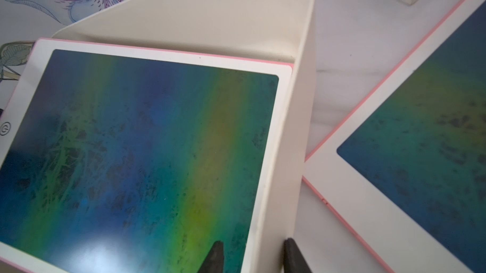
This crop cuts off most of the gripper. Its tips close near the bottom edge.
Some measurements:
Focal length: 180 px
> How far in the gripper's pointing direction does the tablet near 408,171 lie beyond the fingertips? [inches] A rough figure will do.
Approx. 1 inch.
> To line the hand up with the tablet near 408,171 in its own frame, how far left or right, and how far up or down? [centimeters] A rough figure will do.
Move the gripper 9 centimeters right and 3 centimeters up.
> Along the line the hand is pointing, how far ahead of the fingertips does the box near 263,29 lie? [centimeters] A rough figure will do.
Around 9 centimeters to go.
